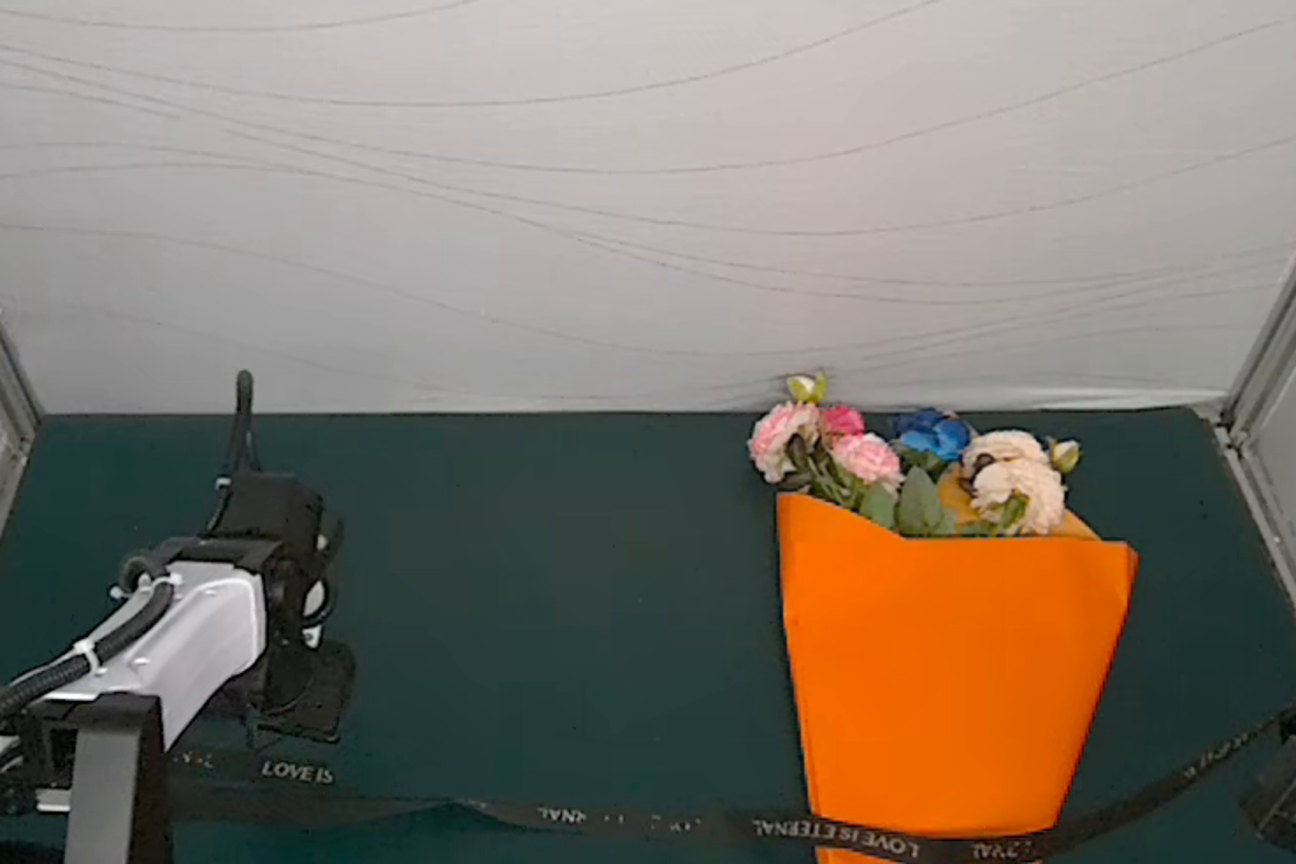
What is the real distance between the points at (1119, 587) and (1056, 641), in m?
0.076
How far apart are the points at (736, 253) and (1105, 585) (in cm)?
42.9
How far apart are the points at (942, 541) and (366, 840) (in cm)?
54.5
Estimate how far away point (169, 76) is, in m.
1.001
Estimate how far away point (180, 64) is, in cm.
98.8
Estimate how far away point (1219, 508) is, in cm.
119.6
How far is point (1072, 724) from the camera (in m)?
1.000
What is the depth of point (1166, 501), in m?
1.221
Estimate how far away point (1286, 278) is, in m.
1.163
